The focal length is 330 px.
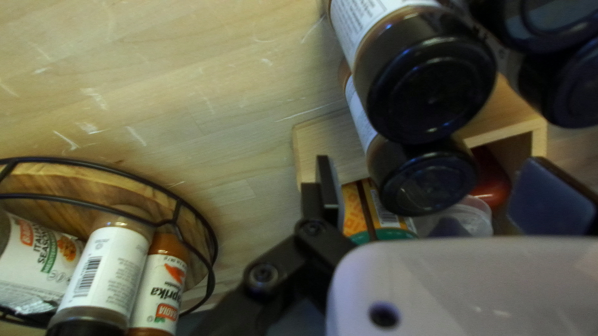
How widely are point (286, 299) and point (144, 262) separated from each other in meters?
0.193

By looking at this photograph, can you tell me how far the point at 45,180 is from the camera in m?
0.235

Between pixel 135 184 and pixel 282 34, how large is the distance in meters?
0.161

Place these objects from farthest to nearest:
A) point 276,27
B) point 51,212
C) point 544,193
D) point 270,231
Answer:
point 270,231
point 51,212
point 276,27
point 544,193

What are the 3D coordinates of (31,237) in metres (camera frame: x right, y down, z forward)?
(-0.175, 0.050, 0.218)

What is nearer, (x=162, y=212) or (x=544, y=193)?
(x=544, y=193)

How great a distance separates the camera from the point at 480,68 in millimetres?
108

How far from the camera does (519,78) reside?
0.128 metres

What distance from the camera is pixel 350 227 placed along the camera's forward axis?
7.67 inches

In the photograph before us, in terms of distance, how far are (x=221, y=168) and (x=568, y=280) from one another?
0.241m

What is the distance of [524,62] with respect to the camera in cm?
12.3

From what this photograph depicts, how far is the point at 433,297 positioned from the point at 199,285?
0.407 metres

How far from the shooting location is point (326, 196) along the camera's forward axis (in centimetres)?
11.5

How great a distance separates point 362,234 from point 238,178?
0.447ft

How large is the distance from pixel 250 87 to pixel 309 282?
0.509 ft

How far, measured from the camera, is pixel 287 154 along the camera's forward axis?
272 mm

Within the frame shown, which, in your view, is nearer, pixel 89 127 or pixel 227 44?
pixel 227 44

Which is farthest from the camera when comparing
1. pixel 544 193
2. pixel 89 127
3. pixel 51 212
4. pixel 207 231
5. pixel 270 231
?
pixel 270 231

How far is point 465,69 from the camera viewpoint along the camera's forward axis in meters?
0.107

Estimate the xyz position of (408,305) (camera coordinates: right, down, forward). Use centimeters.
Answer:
(2.3, 2.9, 6.6)

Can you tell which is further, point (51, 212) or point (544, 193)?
point (51, 212)

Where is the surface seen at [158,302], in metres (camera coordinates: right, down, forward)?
(-0.101, 0.105, 0.246)

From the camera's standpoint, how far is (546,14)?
0.096 m
